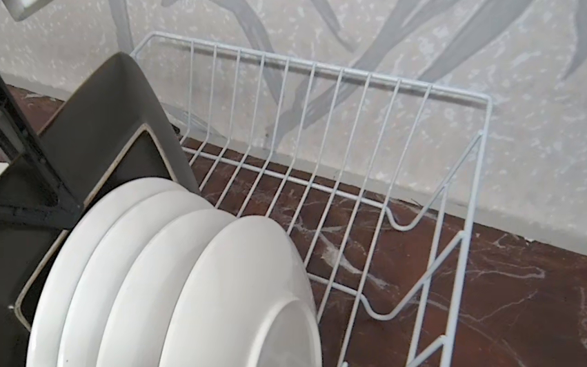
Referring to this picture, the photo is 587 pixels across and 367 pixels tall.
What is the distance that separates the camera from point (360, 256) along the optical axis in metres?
0.488

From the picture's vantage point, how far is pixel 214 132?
622 mm

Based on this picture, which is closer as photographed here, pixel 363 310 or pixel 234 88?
pixel 363 310

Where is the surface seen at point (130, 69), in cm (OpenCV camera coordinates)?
(-10.4, -6.8, 29.7)

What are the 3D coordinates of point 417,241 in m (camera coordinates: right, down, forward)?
(0.117, 0.058, 0.512)

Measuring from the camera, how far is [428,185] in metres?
0.582

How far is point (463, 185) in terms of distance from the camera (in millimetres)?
575

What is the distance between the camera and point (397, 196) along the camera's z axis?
560 millimetres

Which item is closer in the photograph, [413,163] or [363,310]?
[363,310]

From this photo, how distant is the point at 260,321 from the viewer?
23.6 cm

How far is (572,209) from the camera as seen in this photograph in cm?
56.0

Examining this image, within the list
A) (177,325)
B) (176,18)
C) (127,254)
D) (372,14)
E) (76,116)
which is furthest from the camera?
(176,18)

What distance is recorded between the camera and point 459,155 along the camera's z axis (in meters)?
0.559

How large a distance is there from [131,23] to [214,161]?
0.188 meters

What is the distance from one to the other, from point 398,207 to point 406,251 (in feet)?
0.189

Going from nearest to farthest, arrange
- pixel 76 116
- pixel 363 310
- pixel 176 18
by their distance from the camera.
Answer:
pixel 76 116 < pixel 363 310 < pixel 176 18

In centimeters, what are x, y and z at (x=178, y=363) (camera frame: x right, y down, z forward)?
(-5.0, 7.4, 19.3)

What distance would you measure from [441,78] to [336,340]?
25.8 cm

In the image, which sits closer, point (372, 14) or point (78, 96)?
point (78, 96)

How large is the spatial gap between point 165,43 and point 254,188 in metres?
0.202

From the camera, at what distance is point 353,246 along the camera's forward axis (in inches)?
19.49

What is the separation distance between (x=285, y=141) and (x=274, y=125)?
0.023 m

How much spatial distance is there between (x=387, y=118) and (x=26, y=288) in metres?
0.429
